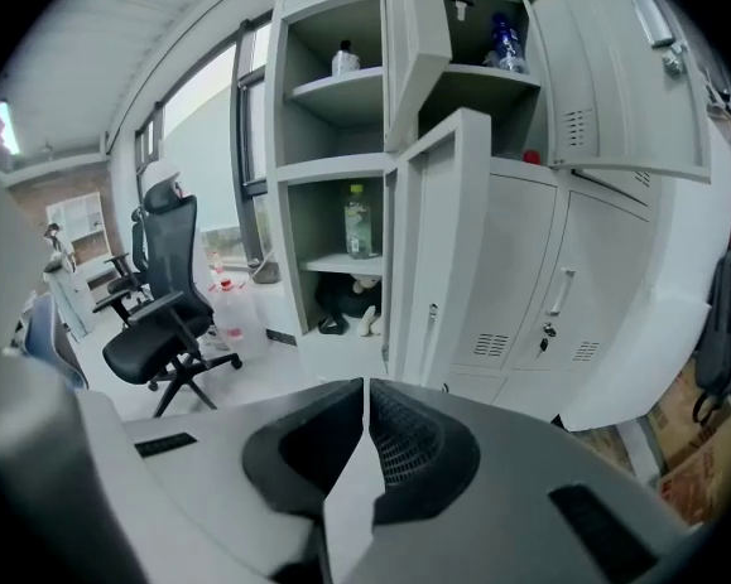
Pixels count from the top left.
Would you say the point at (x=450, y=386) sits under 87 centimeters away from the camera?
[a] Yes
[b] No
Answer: [a] Yes
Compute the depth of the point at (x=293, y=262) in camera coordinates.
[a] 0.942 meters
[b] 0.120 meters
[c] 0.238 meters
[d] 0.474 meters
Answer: [d] 0.474 meters
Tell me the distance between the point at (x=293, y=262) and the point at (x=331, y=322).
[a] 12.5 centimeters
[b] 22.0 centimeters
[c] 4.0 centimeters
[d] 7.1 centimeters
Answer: [b] 22.0 centimeters
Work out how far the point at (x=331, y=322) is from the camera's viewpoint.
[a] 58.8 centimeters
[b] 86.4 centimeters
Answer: [a] 58.8 centimeters
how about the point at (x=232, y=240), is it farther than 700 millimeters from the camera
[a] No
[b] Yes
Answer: [b] Yes
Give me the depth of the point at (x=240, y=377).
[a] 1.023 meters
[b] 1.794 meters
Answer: [a] 1.023 meters
